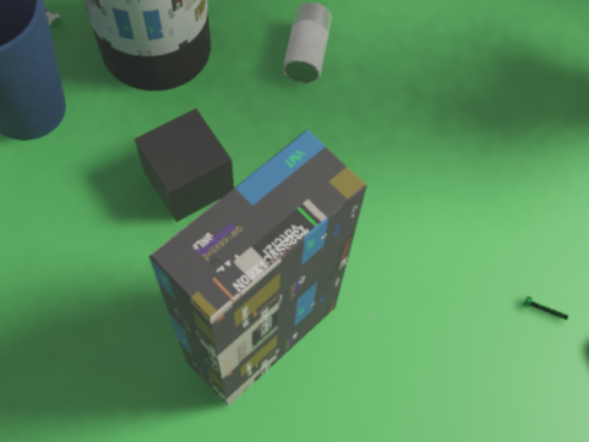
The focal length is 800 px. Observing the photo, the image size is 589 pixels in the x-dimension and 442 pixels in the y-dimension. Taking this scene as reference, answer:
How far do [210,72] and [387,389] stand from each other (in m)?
0.25

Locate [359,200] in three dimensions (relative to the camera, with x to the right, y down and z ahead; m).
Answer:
(0.029, -0.009, 0.349)

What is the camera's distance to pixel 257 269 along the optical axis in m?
0.32

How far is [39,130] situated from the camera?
52.8 cm

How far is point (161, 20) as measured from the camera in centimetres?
49.0

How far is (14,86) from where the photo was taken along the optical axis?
47.2 centimetres

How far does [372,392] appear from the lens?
47.3 centimetres

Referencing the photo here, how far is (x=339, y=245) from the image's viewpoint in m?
0.38

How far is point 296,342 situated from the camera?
0.48 metres

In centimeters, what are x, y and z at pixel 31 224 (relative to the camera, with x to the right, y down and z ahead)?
(-16.4, 0.3, 51.1)

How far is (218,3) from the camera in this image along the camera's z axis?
58.8 cm
